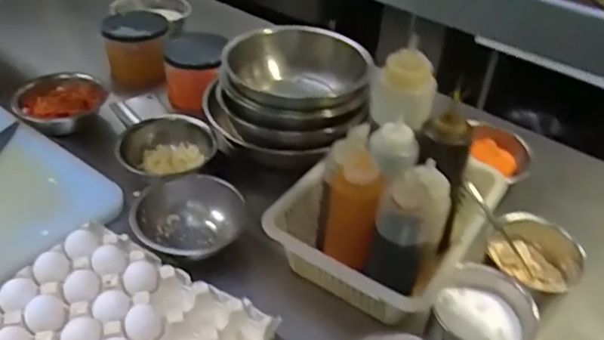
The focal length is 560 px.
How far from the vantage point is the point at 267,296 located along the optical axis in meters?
0.777

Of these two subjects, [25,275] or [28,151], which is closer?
[25,275]

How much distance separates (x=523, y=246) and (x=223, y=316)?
0.418 metres

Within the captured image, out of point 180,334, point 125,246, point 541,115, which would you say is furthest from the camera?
point 541,115

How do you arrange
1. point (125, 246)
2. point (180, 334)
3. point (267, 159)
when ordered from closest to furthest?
point (180, 334)
point (125, 246)
point (267, 159)

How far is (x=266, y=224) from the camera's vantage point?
2.335 feet

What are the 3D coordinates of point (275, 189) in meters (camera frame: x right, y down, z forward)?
(-0.042, 0.031, 0.904)

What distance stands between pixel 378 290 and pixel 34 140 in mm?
646

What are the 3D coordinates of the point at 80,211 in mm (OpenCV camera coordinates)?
(-314, 59, 800)

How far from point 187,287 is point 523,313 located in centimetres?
39.4

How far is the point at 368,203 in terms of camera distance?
0.669 metres

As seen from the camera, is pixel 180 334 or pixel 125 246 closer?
pixel 180 334

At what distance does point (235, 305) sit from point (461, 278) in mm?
275

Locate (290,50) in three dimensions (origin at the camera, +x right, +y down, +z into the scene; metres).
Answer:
(-0.022, -0.223, 1.048)

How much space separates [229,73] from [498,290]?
0.499 meters

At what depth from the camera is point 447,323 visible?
65.5 centimetres

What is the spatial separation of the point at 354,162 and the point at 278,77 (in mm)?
348

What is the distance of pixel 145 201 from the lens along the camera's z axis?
800mm

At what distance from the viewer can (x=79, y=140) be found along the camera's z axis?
3.287 ft

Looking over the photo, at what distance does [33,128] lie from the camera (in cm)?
100.1

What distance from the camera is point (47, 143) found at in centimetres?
96.3

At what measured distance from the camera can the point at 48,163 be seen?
895 mm

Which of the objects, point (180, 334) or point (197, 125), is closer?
point (180, 334)
